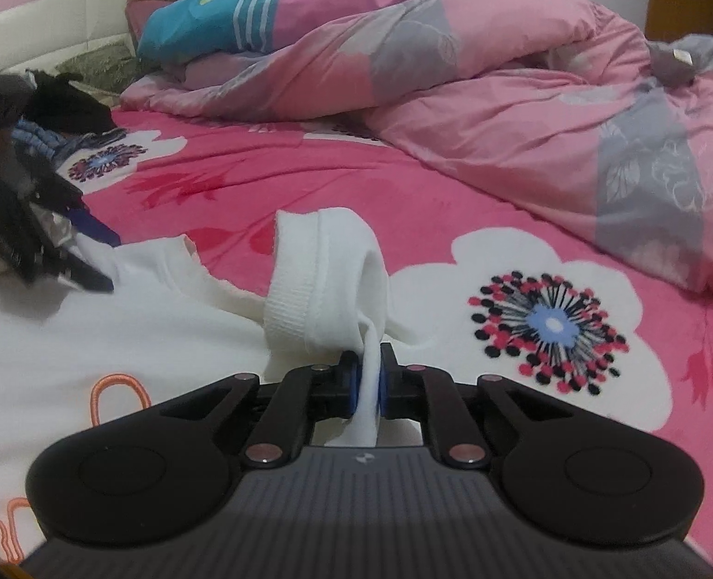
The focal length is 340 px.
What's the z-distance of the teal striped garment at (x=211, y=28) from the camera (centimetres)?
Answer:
Somewhere near 43.0 centimetres.
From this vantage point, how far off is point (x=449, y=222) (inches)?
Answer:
Approximately 12.3 inches.
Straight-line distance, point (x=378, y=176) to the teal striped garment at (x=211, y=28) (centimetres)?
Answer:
Estimated: 43.0 centimetres.
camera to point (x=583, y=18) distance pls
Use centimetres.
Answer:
34.2 centimetres.
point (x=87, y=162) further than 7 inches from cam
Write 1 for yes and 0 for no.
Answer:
1
